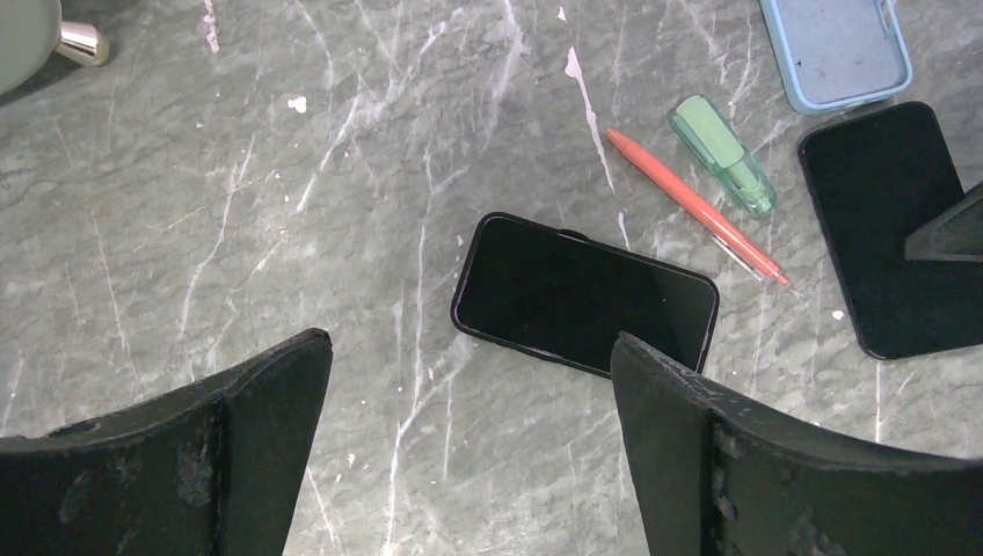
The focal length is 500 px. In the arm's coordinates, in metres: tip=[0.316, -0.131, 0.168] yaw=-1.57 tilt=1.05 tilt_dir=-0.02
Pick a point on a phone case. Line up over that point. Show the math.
Phone case: pixel (489, 217)
Where the gripper would land: (471, 352)
Error right in the picture ≈ 0.010 m
Error up in the picture ≈ 0.079 m
Picture right, in the arm's axes = (cos(yaw), sin(yaw)) = (cos(-1.57), sin(-1.57)) = (0.001, -1.000)
Picture up, in the arm's axes = (-sin(yaw), cos(yaw)) = (1.000, 0.001)
Move = error right × picture right + error up × picture up = 0.010 × (0.001, -1.000) + 0.079 × (1.000, 0.001) = (0.079, -0.010) m
Target = tip + move = (0.316, -0.131) + (0.079, -0.010) = (0.395, -0.141) m
Length of the move = √(0.079² + (-0.010)²) = 0.080 m
Lined up before moving (within 0.02 m)? 0.080 ≥ 0.02, so no
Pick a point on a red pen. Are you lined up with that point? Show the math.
Red pen: pixel (728, 238)
Where the gripper would land: (471, 352)
Error right in the picture ≈ 0.156 m
Error up in the picture ≈ 0.071 m
Picture right, in the arm's axes = (cos(yaw), sin(yaw)) = (cos(-1.57), sin(-1.57)) = (0.001, -1.000)
Picture up, in the arm's axes = (-sin(yaw), cos(yaw)) = (1.000, 0.001)
Move = error right × picture right + error up × picture up = 0.156 × (0.001, -1.000) + 0.071 × (1.000, 0.001) = (0.071, -0.156) m
Target = tip + move = (0.316, -0.131) + (0.071, -0.156) = (0.387, -0.287) m
Length of the move = √(0.071² + (-0.156)²) = 0.171 m
Lined up (within 0.02 m)? 0.171 ≥ 0.02, so no
